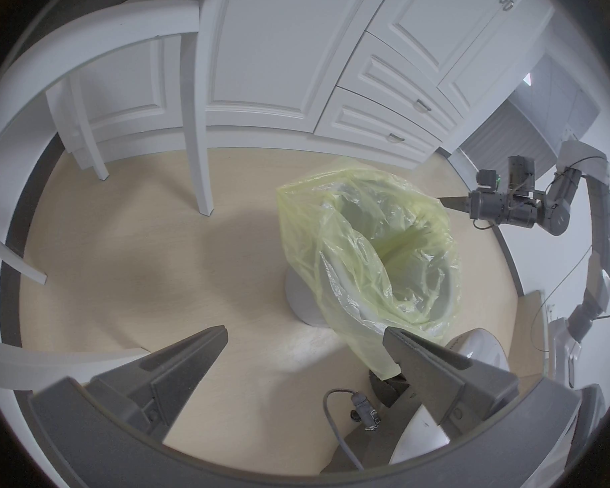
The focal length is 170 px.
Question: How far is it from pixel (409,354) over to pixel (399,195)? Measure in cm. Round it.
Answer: about 23cm

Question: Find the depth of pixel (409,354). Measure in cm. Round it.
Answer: about 6cm

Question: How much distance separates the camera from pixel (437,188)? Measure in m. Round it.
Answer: about 1.03m

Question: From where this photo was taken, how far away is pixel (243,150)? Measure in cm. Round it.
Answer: about 51cm

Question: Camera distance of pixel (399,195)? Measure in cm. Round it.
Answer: about 23cm

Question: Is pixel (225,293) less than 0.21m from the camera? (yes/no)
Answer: no

